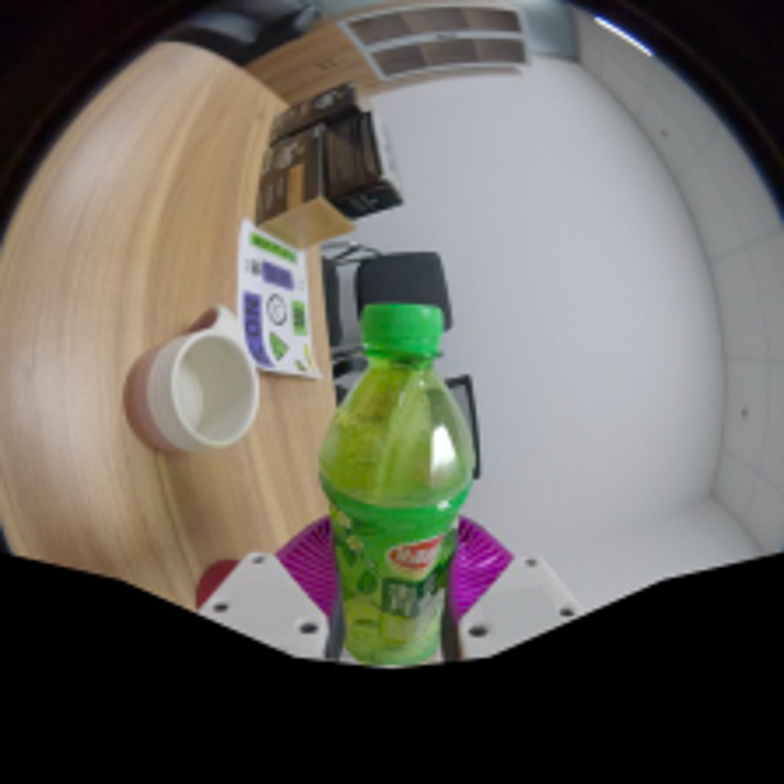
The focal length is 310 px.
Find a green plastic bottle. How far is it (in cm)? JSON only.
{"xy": [397, 491], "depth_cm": 8.6}
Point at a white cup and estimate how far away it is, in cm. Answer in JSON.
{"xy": [197, 383], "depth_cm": 20.7}
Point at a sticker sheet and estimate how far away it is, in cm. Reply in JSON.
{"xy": [281, 299], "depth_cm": 34.8}
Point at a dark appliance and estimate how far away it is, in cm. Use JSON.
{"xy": [344, 148], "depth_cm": 26.5}
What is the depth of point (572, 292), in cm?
123.6
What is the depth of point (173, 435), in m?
0.14
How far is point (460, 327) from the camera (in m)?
1.42
